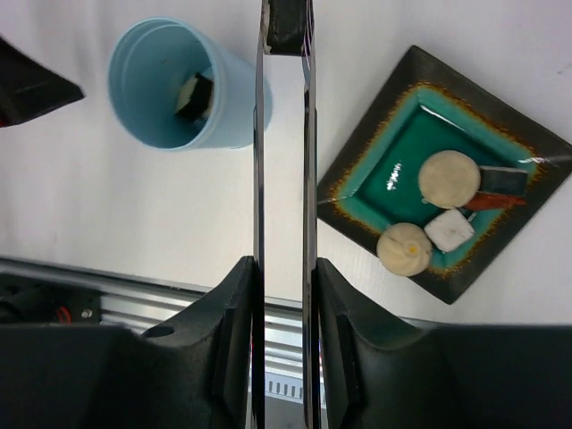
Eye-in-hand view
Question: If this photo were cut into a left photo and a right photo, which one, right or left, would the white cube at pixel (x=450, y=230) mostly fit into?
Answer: right

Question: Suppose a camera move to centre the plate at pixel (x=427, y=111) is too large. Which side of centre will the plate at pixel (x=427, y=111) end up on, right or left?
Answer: left

